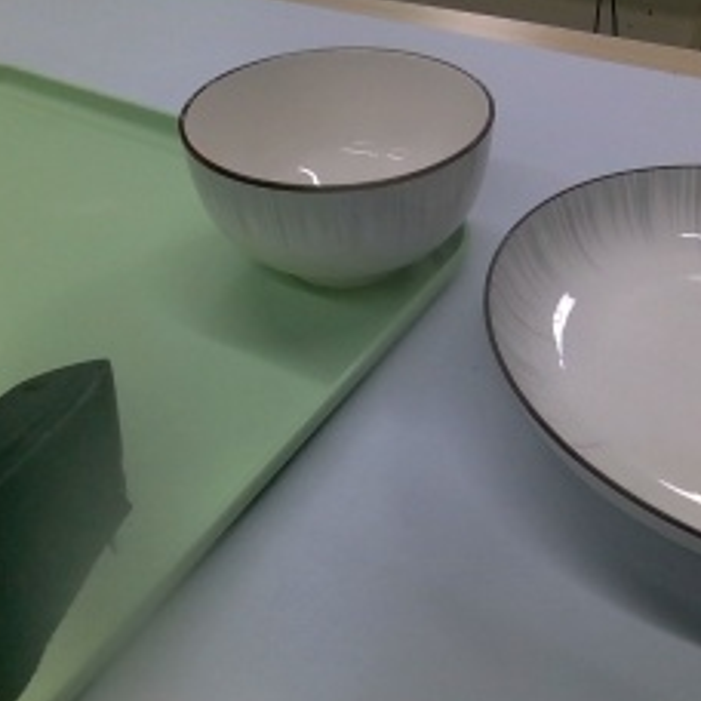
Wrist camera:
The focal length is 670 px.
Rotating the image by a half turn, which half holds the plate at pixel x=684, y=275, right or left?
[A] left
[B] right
A
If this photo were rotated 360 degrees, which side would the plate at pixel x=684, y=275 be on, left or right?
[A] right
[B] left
A
